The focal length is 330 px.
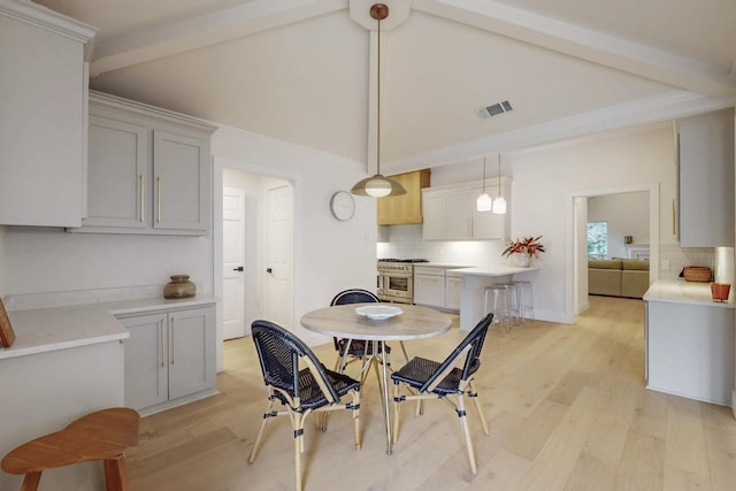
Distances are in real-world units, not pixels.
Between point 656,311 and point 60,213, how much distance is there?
14.2ft

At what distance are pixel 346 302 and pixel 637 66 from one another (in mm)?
2775

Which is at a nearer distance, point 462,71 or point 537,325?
point 462,71

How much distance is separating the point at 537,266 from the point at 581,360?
2.16m

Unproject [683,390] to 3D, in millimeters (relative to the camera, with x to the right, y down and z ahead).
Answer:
(2628, 1206, 2771)

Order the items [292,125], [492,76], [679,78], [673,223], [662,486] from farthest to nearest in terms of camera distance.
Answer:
[673,223] > [292,125] > [492,76] > [679,78] > [662,486]

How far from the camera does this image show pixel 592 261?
7875 mm

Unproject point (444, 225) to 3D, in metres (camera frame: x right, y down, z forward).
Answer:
(1.44, -0.37, 6.27)

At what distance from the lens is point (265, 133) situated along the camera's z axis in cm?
360

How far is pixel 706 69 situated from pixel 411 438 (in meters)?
3.15

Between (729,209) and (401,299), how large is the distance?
4.81 meters

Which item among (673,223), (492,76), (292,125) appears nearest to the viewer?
(492,76)

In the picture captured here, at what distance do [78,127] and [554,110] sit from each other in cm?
361

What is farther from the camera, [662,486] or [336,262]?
[336,262]

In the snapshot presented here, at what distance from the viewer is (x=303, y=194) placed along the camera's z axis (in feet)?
13.3

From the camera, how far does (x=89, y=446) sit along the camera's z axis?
3.81 feet

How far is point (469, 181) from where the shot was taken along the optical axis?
19.9ft

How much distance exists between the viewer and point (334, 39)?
2.71 meters

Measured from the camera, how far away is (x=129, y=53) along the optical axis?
2145 mm

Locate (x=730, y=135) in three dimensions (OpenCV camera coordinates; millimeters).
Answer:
(2874, -874, 2637)

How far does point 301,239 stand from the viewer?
404cm

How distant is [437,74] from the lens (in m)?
3.04

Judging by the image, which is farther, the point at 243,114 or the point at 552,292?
the point at 552,292
